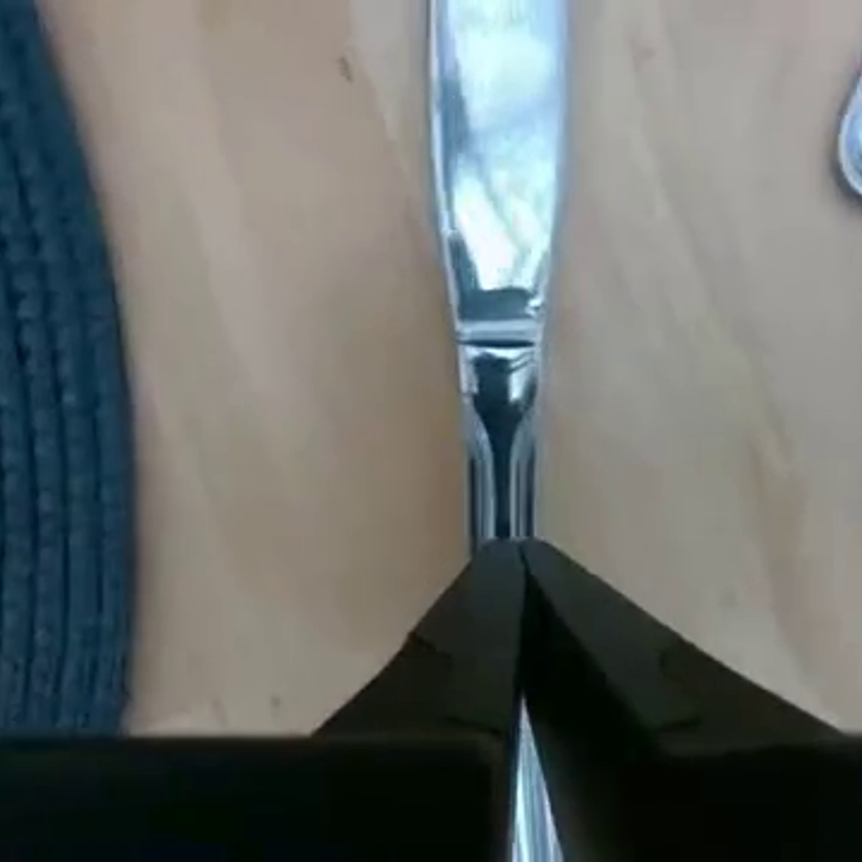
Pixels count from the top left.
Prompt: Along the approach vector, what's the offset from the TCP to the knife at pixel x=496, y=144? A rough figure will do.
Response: 2 cm.

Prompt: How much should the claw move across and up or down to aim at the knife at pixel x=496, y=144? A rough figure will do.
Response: 0 cm to the left, 6 cm up.

